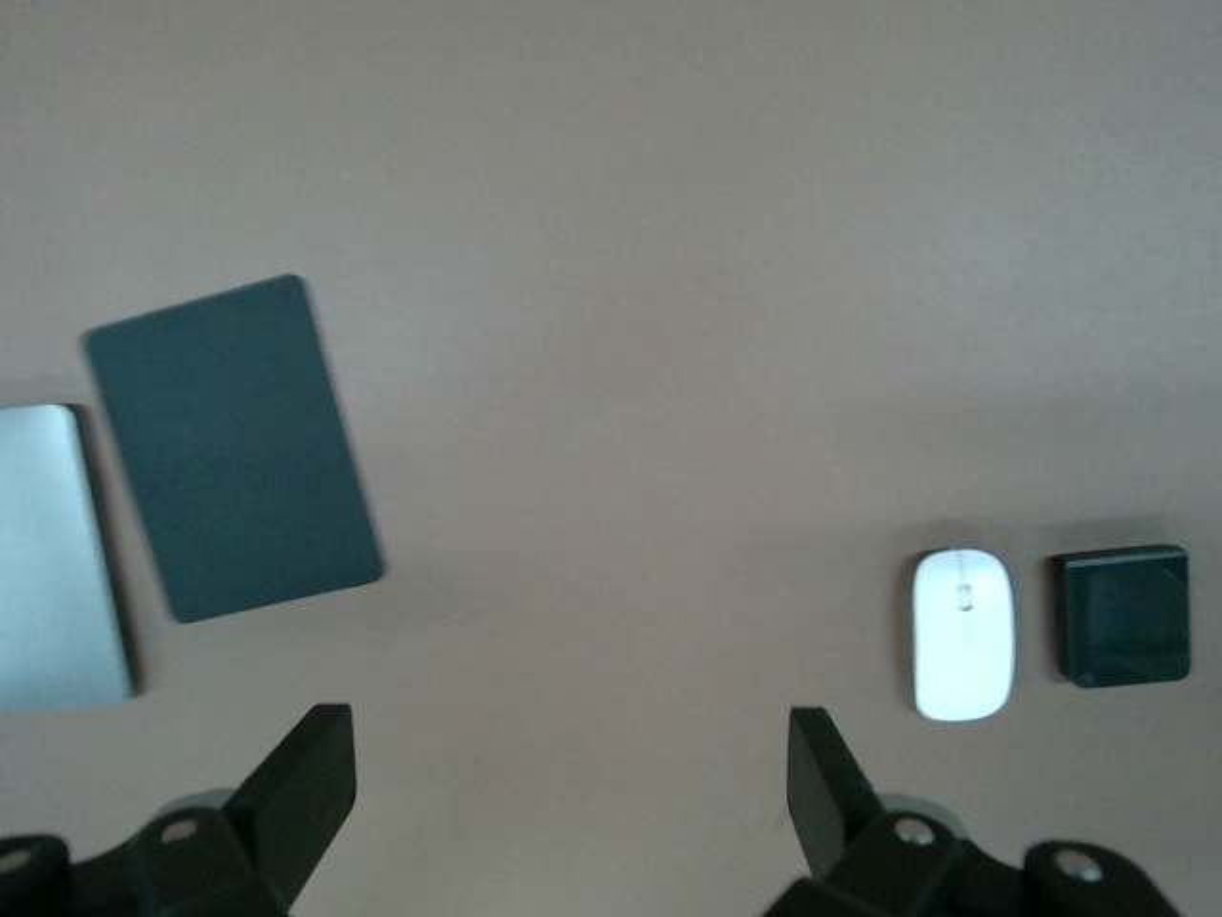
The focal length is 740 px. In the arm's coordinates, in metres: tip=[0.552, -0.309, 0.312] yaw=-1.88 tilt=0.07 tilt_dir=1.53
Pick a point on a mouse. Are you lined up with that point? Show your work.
Mouse: at (961, 583)
Going straight down, the gripper lands at: (635, 510)
Gap right in the picture ≈ 0.196 m
Gap up in the picture ≈ -0.043 m
Picture right, in the arm's axes = (cos(yaw), sin(yaw)) = (cos(-1.88), sin(-1.88)) = (-0.304, -0.953)
Picture up, in the arm's axes = (-sin(yaw), cos(yaw)) = (0.953, -0.304)
Move = gap right * picture right + gap up * picture up = 0.196 * (-0.304, -0.953) + (-0.043) * (0.953, -0.304) = (-0.101, -0.174) m
Target = tip + move = (0.552, -0.309) + (-0.101, -0.174) = (0.451, -0.483) m
Distance to move = sqrt((-0.101)^2 + (-0.174)^2) = 0.201 m
Lined up (within 0.02 m)? 0.201 >= 0.02, so no
